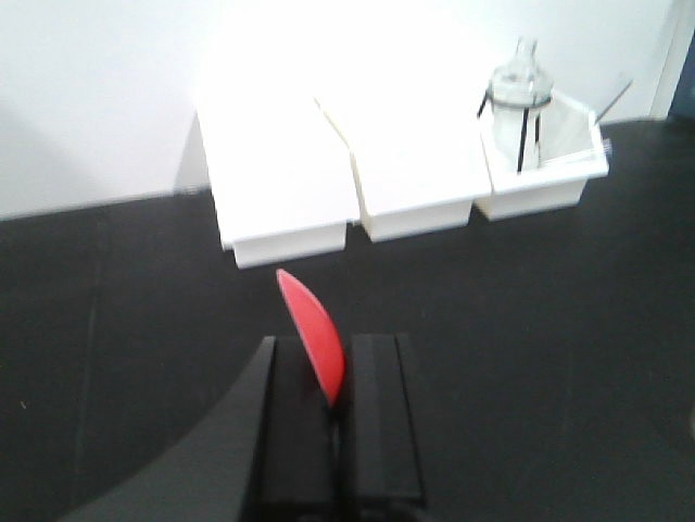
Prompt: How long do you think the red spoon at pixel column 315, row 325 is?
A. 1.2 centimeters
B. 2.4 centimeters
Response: B. 2.4 centimeters

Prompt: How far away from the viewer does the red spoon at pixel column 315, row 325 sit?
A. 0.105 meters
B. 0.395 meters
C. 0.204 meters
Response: A. 0.105 meters

